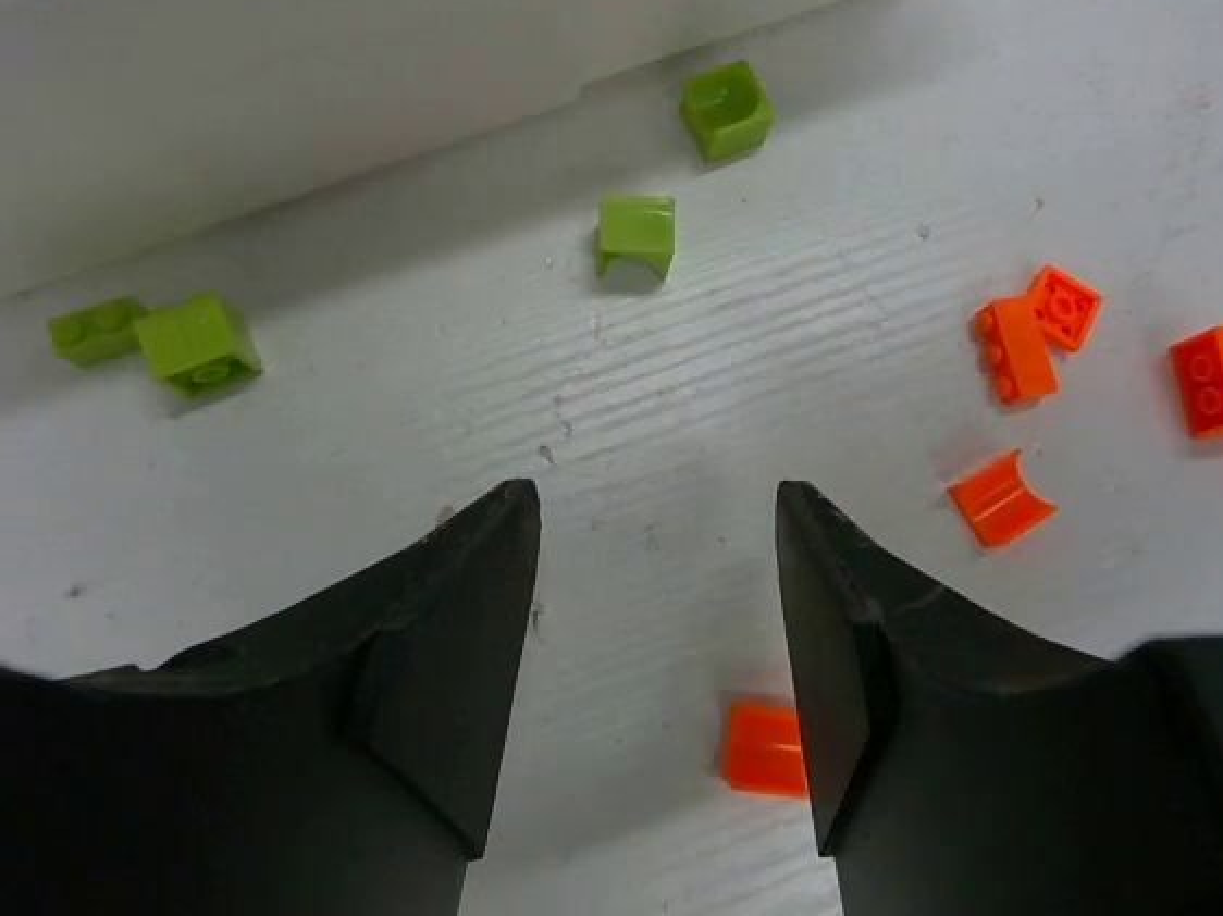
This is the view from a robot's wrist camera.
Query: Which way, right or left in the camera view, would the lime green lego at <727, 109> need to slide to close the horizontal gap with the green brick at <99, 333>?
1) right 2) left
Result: 2
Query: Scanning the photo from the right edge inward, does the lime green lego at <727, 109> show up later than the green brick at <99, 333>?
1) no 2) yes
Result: 1
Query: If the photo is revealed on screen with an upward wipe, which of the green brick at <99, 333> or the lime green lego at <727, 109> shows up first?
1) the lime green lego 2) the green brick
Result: 2
